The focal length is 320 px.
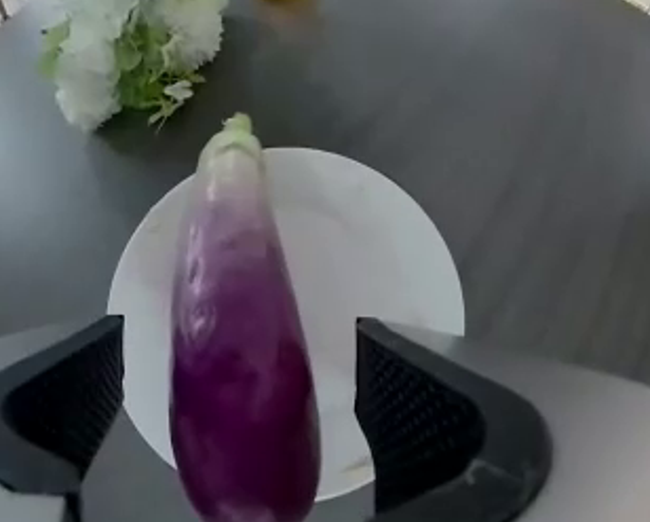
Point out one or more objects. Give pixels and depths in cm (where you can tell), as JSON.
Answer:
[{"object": "round white plate", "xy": [402, 244], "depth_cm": 14.9}, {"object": "glossy purple eggplant", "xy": [233, 318]}]

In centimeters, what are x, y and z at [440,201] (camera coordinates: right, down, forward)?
(5.8, -2.7, 16.2)

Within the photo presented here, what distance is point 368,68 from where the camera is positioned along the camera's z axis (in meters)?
0.190

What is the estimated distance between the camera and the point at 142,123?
6.98 inches

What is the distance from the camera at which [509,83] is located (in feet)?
0.612

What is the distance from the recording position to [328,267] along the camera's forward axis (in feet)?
0.483

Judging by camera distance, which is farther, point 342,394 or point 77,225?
point 77,225

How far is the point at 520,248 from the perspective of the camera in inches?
6.17

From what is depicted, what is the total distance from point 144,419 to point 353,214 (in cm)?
12.9

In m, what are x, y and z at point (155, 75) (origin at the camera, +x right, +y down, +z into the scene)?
(-0.108, -0.119, 0.163)

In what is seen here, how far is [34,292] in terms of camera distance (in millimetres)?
143

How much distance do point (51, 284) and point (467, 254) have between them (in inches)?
8.73

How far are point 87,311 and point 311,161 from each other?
0.470 feet

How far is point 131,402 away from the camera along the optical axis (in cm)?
12.1

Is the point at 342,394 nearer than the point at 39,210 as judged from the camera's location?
Yes

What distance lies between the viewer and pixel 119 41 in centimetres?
13.7

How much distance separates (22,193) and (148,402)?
0.180m

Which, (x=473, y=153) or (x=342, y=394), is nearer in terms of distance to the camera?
(x=342, y=394)
